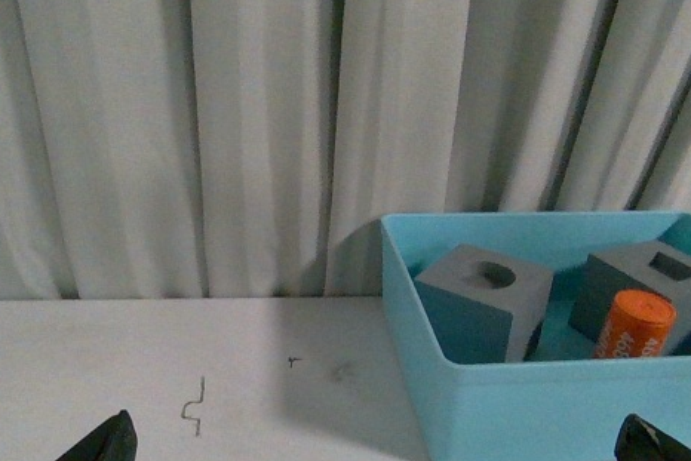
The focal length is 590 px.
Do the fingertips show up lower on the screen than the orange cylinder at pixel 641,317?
Yes.
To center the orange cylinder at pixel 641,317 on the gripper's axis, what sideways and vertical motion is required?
The in-plane displacement from the gripper axis to the orange cylinder at pixel 641,317 amounts to 0.24 m to the right and 0.16 m down.
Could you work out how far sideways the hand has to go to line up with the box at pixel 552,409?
In the left-right direction, the box at pixel 552,409 is displaced from the claw by 0.15 m to the right.
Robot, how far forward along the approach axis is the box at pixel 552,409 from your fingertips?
Looking down the gripper's axis, the fingertips are behind the box at pixel 552,409 by 0.23 m.
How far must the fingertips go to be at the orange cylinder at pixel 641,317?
Distance from the claw tips to the orange cylinder at pixel 641,317 is estimated at 0.41 m.
